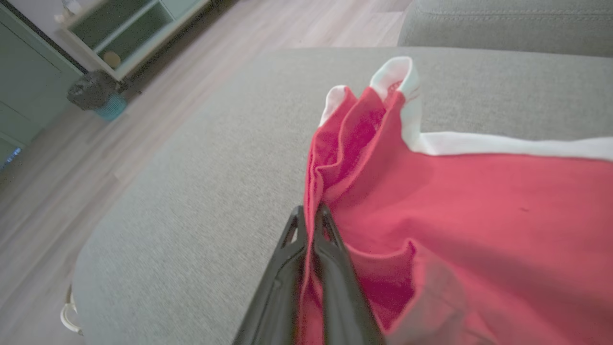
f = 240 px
- Which of these is closer to the viewer: the red garment at (454, 205) or the spot at (133, 238)?
= red garment at (454, 205)
- Estimate the camera's range to the spot at (107, 142). In cm, please. Roughly is fine. Just the number.
= 152
- The spot at (528, 182) is how far from the camera? In cm, please. Roughly is fine. Just the number.
= 13
- If I'm looking through this camera, how far away is the spot at (332, 73)? In cm, please. Roughly is fine. Just the number.
= 33
- How far back from the lens is the spot at (110, 140)? In cm, please. Roughly is fine. Just the number.
= 153
